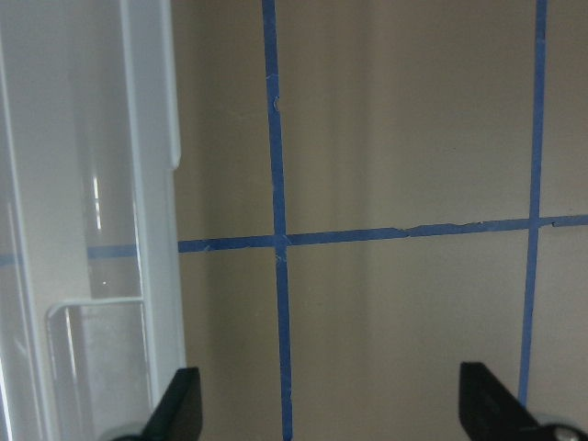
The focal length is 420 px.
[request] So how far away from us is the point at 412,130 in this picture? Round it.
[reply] Estimated at 36 centimeters.
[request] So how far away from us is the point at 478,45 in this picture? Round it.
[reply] Estimated at 36 centimeters.
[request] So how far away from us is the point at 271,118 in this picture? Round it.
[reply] Estimated at 35 centimeters.
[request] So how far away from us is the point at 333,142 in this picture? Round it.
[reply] Estimated at 36 centimeters.
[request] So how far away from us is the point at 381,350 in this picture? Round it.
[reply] Estimated at 40 centimeters.
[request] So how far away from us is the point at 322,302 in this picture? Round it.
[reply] Estimated at 38 centimeters.
